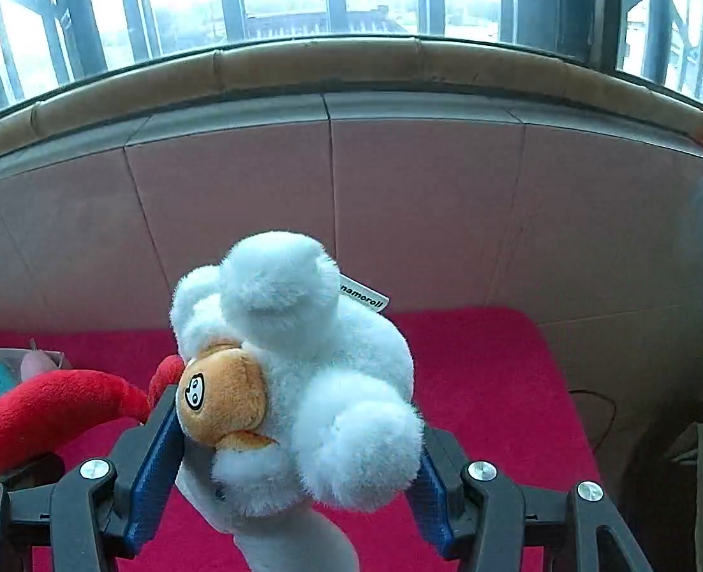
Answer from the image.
Input: Guess how far the white plush toy at column 310, row 392 is from the lens. [metres] Roughly is fine.
Output: 0.08 m
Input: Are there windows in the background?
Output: Yes, there are windows along the top of the view.
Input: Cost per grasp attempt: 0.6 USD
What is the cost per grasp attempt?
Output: The cost per grasp attempt is 0.6 USD.
Input: How much distance separates the camera from the spot at column 513, row 451 in metres? Roughly is fine.
Output: 0.35 m
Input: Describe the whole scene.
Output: A fluffy white stuffed toy with a tan patch sits between two dark gripper fingers above a deep pink surface. A curved red plush object and a container with soft items are on the left. Behind them is a tiled wall with windows above it.
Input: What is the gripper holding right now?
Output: A fluffy white plush toy
